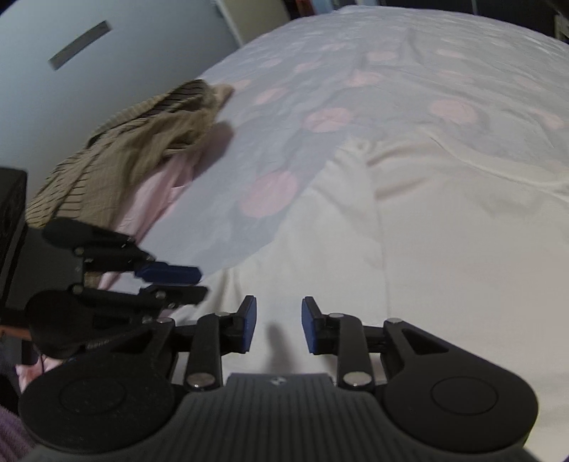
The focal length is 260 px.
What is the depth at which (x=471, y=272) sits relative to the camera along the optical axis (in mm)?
171

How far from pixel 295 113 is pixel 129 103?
1379 mm

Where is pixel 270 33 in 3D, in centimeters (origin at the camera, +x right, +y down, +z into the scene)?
(-3.8, -99.8, 100.7)

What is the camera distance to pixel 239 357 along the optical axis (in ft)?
0.665

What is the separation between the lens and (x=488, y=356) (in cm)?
13.2

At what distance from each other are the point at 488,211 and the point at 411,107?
206 mm

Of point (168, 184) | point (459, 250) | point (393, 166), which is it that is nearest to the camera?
point (459, 250)

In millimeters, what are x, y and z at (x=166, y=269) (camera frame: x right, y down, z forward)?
(-93, 25, 208)

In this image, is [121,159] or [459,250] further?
[121,159]

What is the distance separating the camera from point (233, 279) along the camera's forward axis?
237 mm

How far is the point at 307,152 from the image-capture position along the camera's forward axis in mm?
323

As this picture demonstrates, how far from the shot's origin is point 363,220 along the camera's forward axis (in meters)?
0.228

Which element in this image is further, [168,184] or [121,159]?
[168,184]

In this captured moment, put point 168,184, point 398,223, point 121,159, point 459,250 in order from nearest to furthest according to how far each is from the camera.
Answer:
point 459,250 < point 398,223 < point 121,159 < point 168,184

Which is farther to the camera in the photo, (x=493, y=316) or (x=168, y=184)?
(x=168, y=184)

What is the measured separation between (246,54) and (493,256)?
3.396ft

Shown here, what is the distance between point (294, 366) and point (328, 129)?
0.966 ft

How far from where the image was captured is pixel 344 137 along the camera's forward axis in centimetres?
31.7

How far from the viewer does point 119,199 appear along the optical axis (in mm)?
308

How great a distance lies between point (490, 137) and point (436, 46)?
1.333 ft

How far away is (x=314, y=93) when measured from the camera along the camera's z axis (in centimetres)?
42.2

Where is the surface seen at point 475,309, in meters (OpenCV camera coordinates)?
(0.147, 0.052, 0.155)

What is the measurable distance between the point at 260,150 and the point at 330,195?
0.167m
